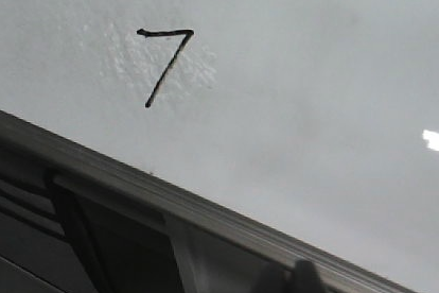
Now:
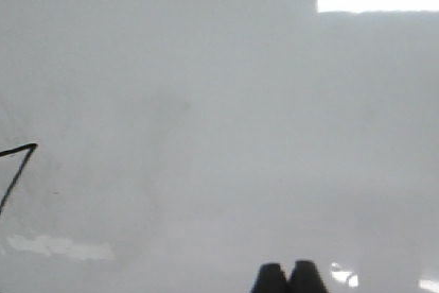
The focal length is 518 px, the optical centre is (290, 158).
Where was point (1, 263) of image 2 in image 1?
[154, 144]
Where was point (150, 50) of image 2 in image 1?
out of view
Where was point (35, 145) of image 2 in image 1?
[191, 33]
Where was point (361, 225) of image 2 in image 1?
out of view
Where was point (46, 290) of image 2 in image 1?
[193, 178]
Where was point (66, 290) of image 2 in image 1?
[212, 183]
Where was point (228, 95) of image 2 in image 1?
[407, 15]
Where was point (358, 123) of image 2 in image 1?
out of view
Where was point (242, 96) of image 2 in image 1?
[424, 20]
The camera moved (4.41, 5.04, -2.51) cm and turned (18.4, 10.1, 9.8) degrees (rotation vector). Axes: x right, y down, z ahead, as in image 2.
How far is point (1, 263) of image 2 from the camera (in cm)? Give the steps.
Same point in image 1: (154, 144)
Lens distortion: small
Without the rotation = (154, 144) rotated by (-18.4, -10.1, -9.8) degrees = (55, 355)
Disparity in y = 355 - 263 = 92 px
Pixels from centre = 355 - 158 = 197 px
Depth = (focal length × move down - pixels from centre × move ahead) / disparity = (518 × 5.04 - 197 × (-2.51)) / 92 = (2610.72 - (-494.47)) / 92 = 3105.19 / 92 = 33.8 cm
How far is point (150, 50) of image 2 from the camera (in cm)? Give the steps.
Same point in image 1: out of view, so can't triangulate
Depth by eye ≈ 33.6 cm
